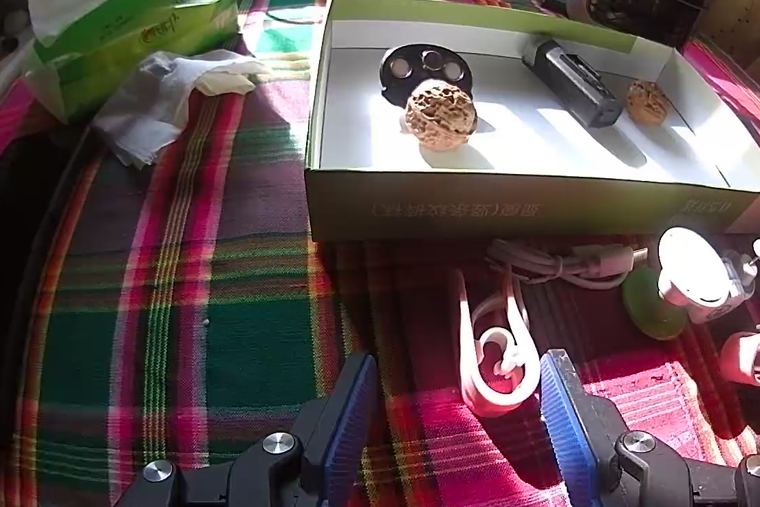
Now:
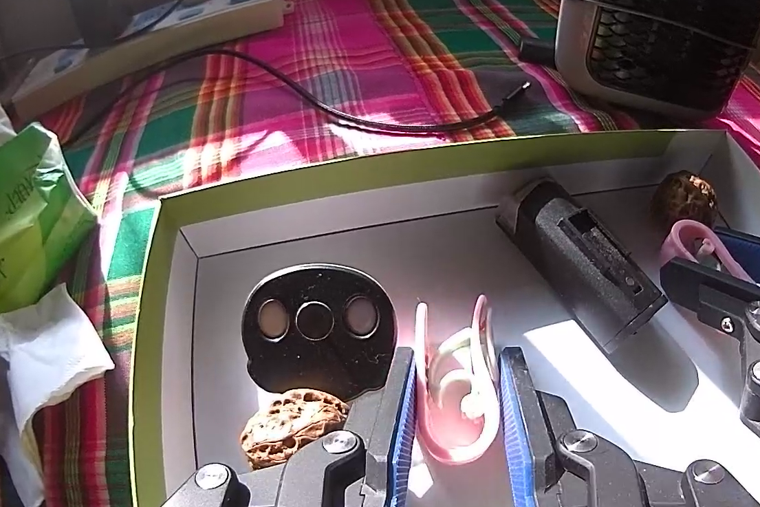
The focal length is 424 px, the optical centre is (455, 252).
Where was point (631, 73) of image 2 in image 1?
[616, 15]
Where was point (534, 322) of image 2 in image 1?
[543, 105]
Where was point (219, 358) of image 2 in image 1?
[347, 87]
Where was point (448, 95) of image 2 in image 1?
hidden
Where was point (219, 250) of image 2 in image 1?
[348, 45]
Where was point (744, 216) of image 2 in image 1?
[685, 100]
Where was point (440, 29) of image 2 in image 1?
out of view
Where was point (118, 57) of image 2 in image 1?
out of view
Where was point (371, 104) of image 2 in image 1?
hidden
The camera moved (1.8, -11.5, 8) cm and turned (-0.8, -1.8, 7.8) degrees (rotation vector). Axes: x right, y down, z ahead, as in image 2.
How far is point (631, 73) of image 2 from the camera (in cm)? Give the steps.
Same point in image 1: (616, 15)
Lens distortion: too large to triangulate
Depth ≈ 19.8 cm
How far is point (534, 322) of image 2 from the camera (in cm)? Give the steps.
Same point in image 1: (543, 105)
Lens distortion: too large to triangulate
Depth ≈ 14.1 cm
